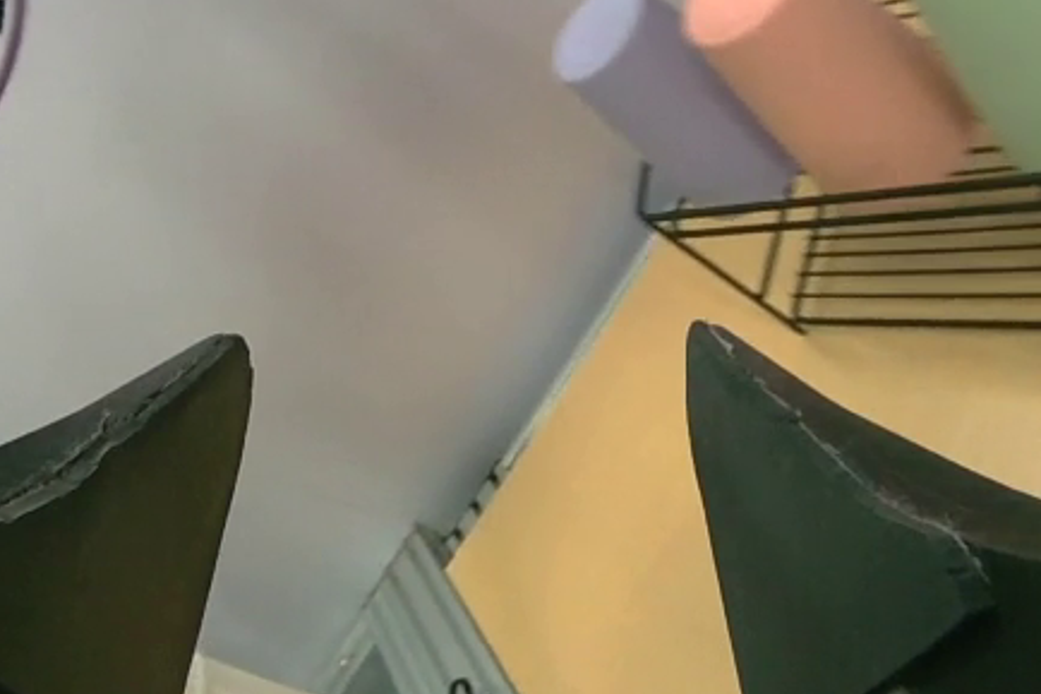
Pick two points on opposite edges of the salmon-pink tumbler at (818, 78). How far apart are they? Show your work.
True size ≈ 6.8 cm
Endpoints: (767, 126), (889, 14)
Size in pixels = √((889 − 767)² + (126 − 14)²) = 166 px
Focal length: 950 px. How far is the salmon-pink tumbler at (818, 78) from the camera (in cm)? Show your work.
Depth = focal length × true size ÷ size in pixels = 950 × 6.8 ÷ 166 = 38.9 cm
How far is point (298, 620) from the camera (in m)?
0.816
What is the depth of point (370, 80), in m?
0.682
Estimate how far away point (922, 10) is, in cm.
34.7
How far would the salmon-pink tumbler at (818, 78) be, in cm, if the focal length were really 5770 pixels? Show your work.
Depth = focal length × true size ÷ size in pixels = 5770 × 6.8 ÷ 166 = 236.4 cm
